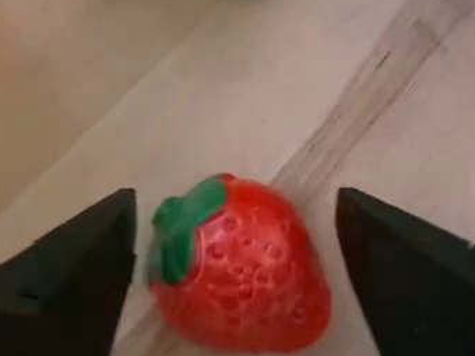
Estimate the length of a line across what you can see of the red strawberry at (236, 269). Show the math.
Physical size ≈ 3.5 cm
Opposite edges: (156, 298), (312, 243)
Size in the image = √((312 - 156)² + (298 - 243)²) = 165 px
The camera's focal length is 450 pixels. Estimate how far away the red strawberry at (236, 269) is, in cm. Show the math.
Depth = focal length · physical size / size in the image = 450 · 3.5 / 165 = 9.5 cm
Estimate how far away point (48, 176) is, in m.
0.12
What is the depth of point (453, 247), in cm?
7.4
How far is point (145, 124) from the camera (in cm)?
12.0
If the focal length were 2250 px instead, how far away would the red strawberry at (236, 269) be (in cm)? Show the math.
Depth = focal length · physical size / size in the image = 2250 · 3.5 / 165 = 47.7 cm
